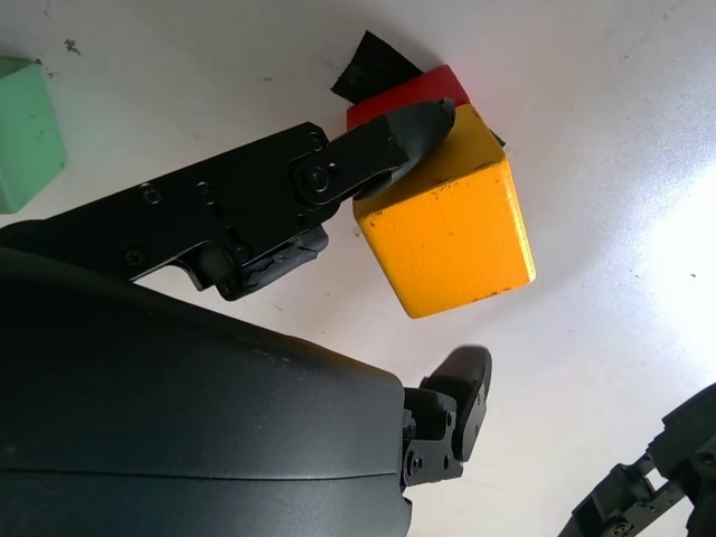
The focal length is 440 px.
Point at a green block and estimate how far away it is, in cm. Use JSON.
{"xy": [22, 134], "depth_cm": 17.7}
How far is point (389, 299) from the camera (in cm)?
28.8
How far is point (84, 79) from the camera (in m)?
0.191
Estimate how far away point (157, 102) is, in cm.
19.9
